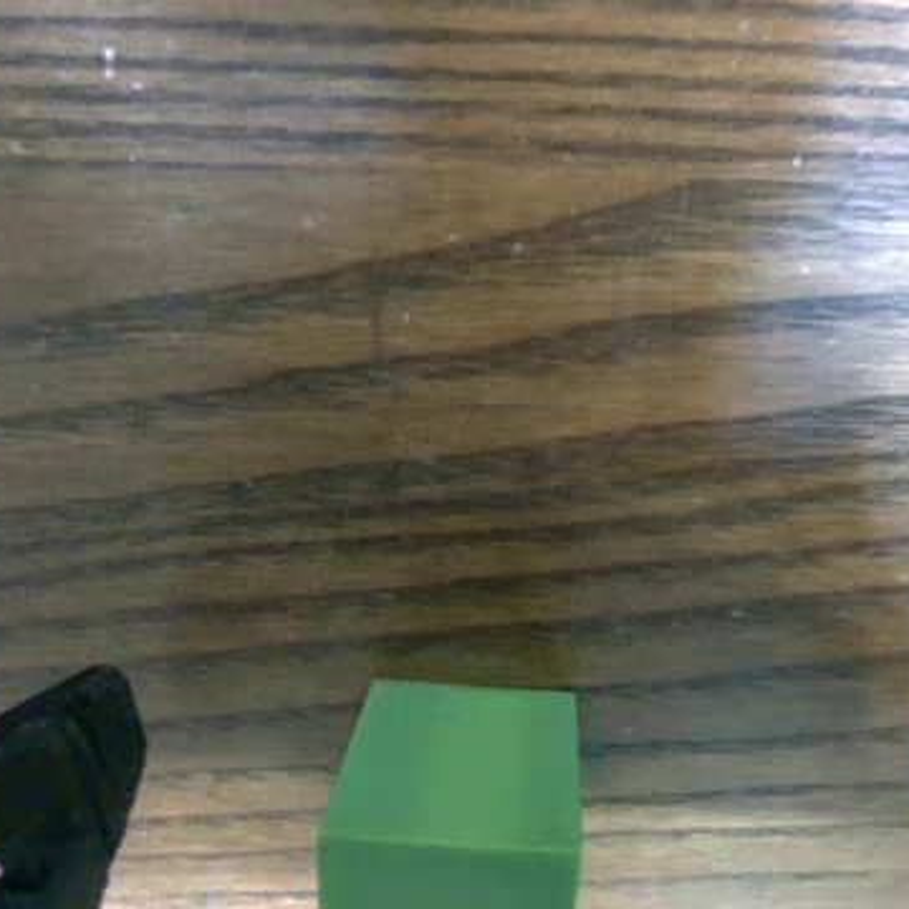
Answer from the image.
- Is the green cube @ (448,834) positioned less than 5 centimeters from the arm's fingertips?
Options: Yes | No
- Yes
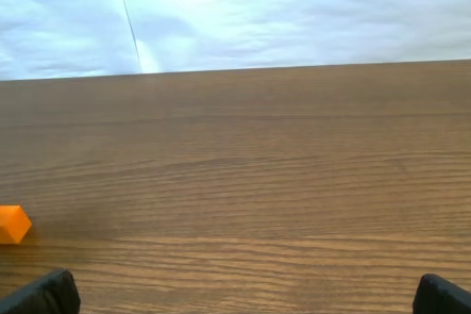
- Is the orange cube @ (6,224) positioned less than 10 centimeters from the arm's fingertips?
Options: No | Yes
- No
